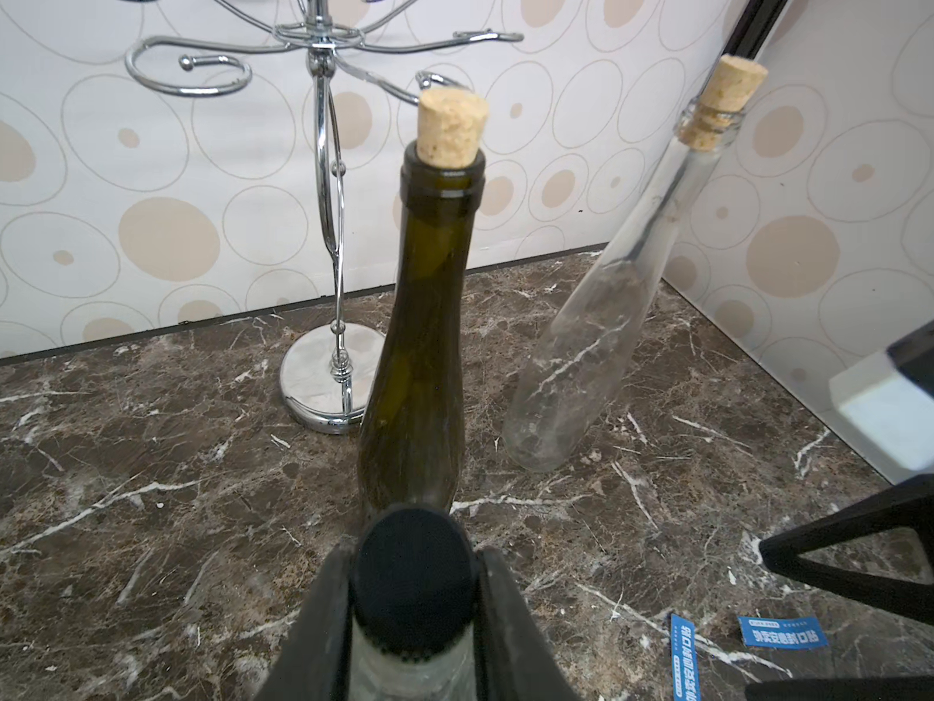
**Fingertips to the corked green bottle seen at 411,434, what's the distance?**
roughly 0.117 meters

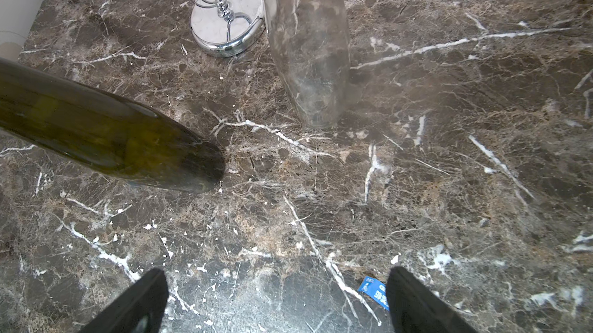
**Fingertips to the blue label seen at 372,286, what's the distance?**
roughly 0.234 meters

